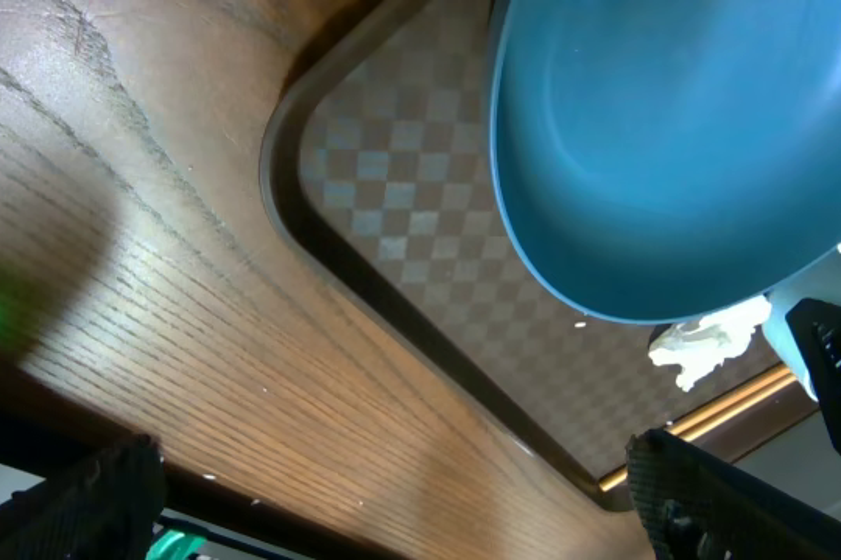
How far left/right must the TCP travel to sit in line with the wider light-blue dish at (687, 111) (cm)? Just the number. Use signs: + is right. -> 12.8
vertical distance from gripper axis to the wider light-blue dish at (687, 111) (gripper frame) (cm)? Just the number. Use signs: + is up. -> 4.3
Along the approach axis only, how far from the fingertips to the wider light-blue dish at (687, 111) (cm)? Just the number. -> 15.6
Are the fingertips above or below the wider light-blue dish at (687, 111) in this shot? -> below
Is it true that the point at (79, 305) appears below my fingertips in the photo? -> no
